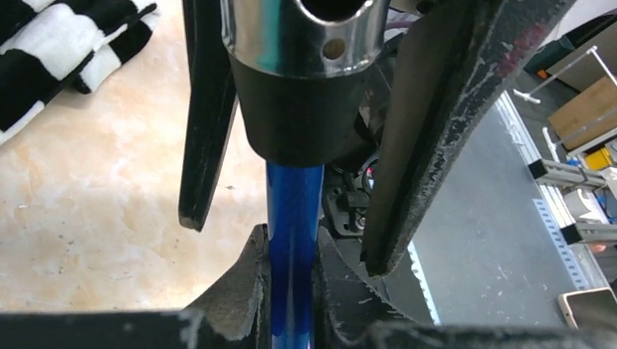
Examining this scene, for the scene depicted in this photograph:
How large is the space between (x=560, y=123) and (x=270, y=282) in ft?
13.53

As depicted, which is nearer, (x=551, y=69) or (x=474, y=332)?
(x=474, y=332)

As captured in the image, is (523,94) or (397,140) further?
(523,94)

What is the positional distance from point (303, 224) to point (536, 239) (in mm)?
673

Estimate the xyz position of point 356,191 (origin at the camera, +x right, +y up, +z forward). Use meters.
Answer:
(0.052, -0.019, 0.473)

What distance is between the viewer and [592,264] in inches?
28.83

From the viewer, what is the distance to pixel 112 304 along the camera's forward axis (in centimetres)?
28.3

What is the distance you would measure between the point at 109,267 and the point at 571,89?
4952 mm

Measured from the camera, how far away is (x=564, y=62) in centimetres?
396.8

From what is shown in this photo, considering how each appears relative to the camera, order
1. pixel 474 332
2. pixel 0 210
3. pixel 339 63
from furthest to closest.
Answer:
pixel 0 210 → pixel 339 63 → pixel 474 332

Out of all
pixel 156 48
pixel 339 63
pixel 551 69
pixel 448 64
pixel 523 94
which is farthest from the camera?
pixel 551 69

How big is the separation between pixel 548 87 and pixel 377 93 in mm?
4402

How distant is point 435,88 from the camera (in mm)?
93

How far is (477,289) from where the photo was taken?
0.52m

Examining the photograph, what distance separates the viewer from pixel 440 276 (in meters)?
0.49

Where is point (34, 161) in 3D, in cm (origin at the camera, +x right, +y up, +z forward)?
(-19.7, 0.9, 30.0)

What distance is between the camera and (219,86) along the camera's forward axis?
8.9 centimetres

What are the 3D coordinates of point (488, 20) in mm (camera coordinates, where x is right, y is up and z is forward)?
(35, 30, 85)

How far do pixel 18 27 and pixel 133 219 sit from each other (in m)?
0.17

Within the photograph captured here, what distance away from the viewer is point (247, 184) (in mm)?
404

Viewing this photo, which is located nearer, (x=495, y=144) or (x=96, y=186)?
(x=96, y=186)

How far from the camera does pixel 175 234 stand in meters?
0.34

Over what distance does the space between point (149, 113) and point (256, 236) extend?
29.0 cm
